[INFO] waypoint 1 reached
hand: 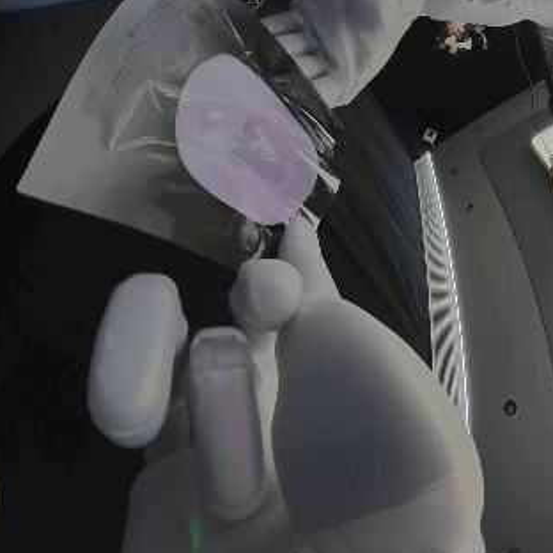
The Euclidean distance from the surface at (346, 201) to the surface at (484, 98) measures 2.29m.
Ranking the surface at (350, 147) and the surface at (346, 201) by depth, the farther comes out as the surface at (350, 147).
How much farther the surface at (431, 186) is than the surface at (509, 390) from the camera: 1.33m.
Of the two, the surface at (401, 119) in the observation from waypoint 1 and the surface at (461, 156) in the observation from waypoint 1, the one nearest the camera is the surface at (461, 156) in the observation from waypoint 1.
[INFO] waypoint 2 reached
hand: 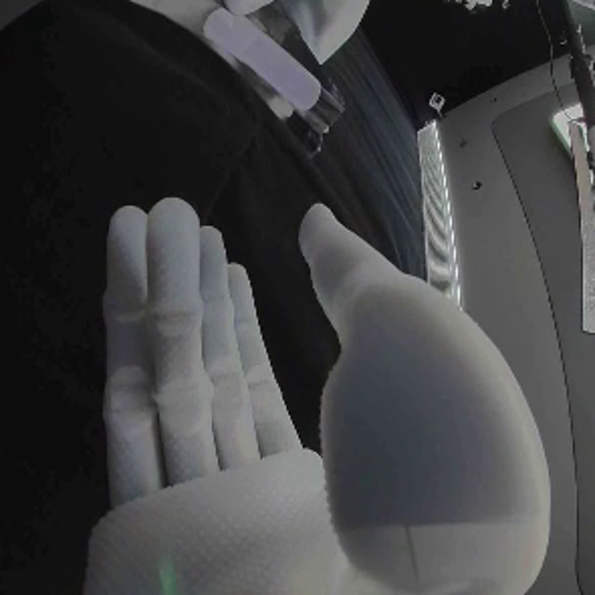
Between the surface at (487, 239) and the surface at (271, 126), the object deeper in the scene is the surface at (487, 239).
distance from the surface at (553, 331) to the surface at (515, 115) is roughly 1.63m
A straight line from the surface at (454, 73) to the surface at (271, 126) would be 2.53m long.
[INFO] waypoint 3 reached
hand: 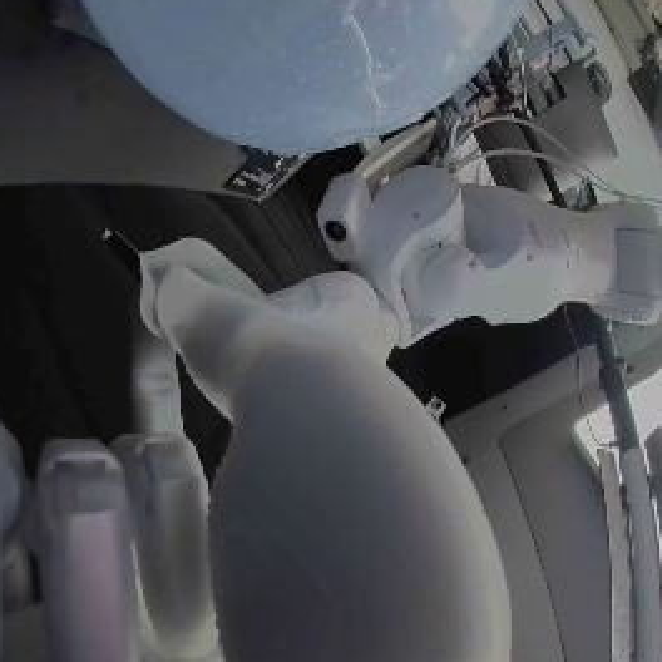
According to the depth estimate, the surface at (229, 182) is 0.52m from the camera.
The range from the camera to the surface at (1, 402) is 0.33m.
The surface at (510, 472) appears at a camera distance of 2.13m.
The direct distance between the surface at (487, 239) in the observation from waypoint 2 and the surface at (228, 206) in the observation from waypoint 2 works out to 1.70m.
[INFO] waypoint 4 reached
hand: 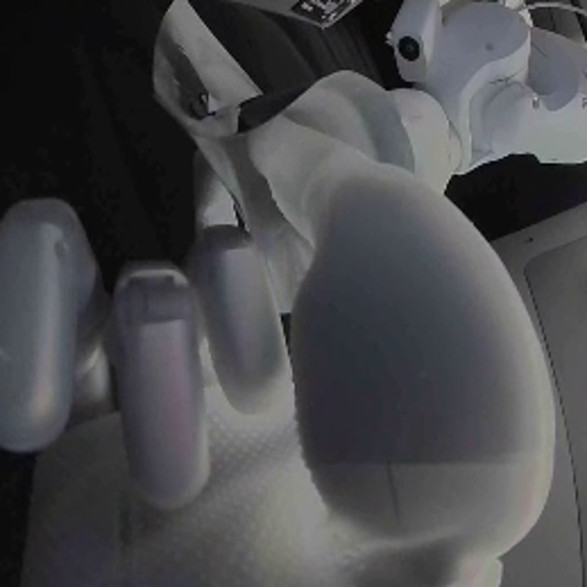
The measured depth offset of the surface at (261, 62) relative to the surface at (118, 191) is 0.44m.
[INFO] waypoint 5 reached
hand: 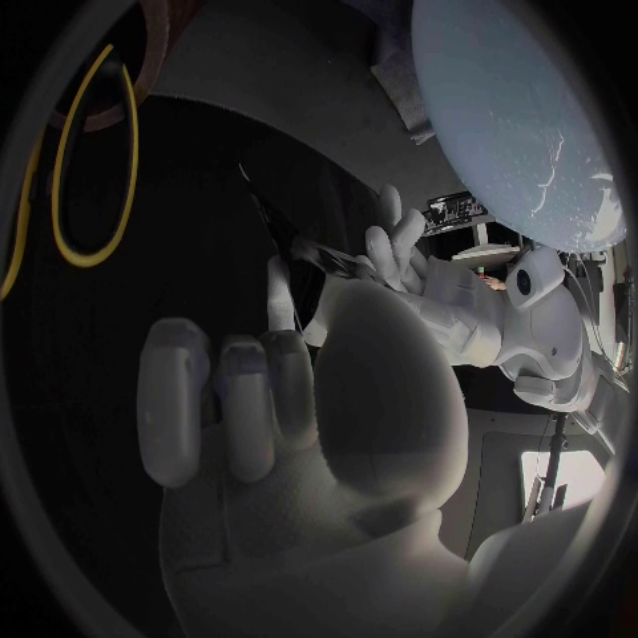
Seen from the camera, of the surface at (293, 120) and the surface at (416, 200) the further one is the surface at (416, 200).
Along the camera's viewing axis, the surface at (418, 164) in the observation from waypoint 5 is 0.24m out.
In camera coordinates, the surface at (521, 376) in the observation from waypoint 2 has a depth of 1.06m.
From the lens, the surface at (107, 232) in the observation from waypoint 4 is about 0.46m away.
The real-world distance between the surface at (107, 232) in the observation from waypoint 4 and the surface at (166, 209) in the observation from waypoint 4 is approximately 0.14m.
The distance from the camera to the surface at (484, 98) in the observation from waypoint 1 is 1.67m.
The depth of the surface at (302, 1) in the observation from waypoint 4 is 0.41m.
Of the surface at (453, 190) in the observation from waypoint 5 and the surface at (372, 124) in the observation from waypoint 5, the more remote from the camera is the surface at (453, 190) in the observation from waypoint 5.
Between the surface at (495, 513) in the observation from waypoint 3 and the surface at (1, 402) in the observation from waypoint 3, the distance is 2.38m.
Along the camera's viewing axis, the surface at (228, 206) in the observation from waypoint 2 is 0.69m out.
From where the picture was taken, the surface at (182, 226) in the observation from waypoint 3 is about 1.00m away.
